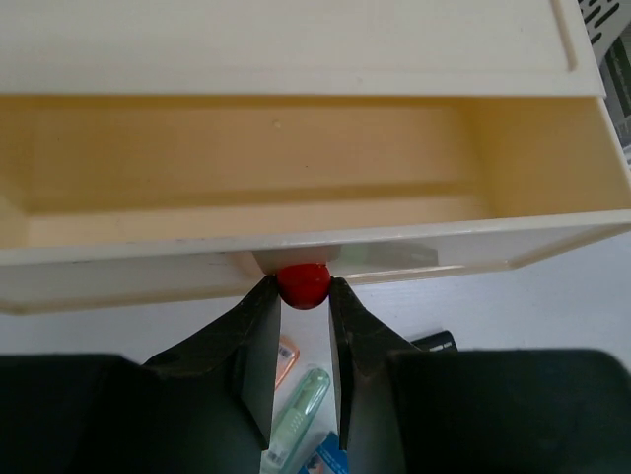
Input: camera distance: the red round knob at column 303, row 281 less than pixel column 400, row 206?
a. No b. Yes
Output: b. Yes
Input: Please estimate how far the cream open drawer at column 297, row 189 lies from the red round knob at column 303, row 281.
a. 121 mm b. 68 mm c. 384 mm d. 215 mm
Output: b. 68 mm
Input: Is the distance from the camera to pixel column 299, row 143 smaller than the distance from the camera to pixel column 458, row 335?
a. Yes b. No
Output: a. Yes
